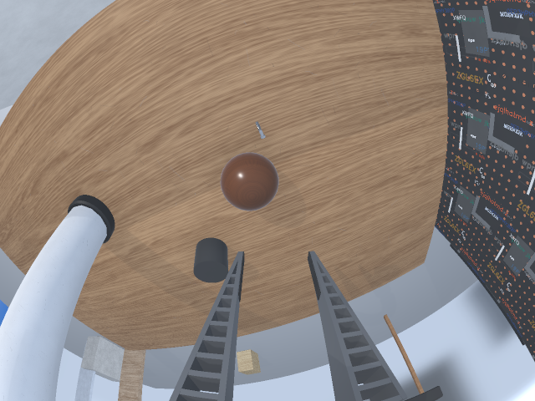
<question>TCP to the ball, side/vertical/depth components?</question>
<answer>left: 0.023 m / up: 0.018 m / forward: 0.098 m</answer>
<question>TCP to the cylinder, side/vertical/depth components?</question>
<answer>left: 0.086 m / down: 0.112 m / forward: 0.123 m</answer>
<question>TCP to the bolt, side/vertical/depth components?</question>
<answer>left: 0.012 m / up: 0.064 m / forward: 0.156 m</answer>
